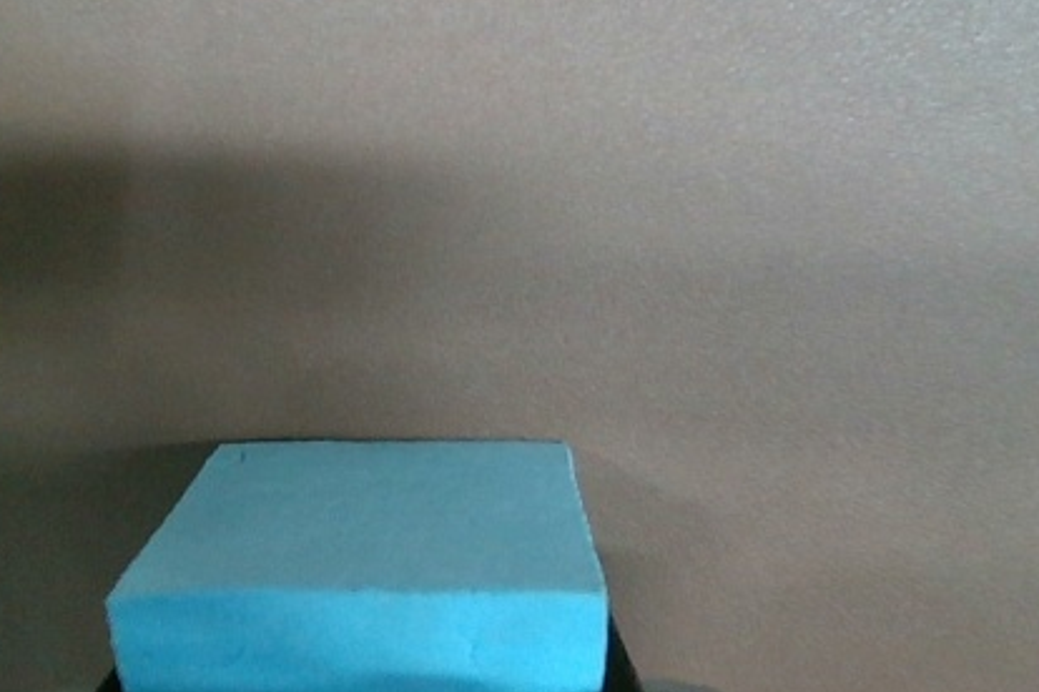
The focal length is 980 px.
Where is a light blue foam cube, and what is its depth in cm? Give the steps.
Location: (357, 628)
Edges: (116, 653), (603, 653)
Apparent span = 603 - 116 = 487 px
Actual span ≈ 5.7 cm
Depth = focal length * actual span / apparent span = 980 * 5.7 / 487 = 11.5 cm
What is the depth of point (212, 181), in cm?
16.6
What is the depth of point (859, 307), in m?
0.162
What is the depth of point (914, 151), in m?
0.157
